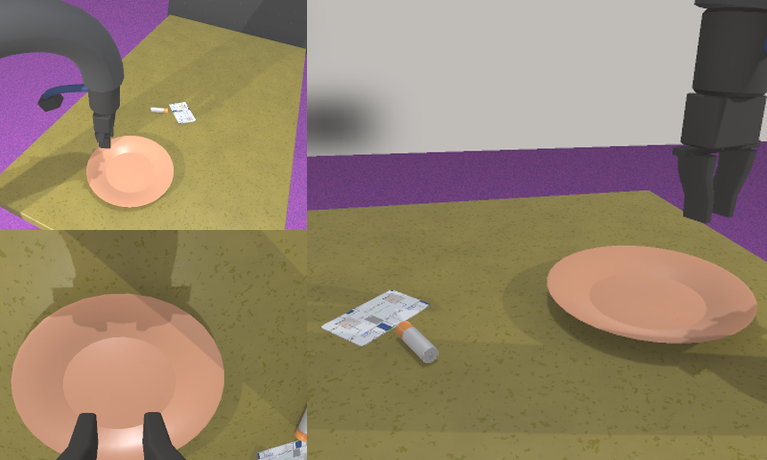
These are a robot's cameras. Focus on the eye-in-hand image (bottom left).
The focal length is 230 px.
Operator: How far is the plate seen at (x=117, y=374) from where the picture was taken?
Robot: Approximately 8.9 inches.
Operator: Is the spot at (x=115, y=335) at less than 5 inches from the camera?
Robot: no
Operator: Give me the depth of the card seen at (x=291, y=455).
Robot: The depth is 13.0 inches.
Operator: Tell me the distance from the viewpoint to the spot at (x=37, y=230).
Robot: It's 6.4 inches away.
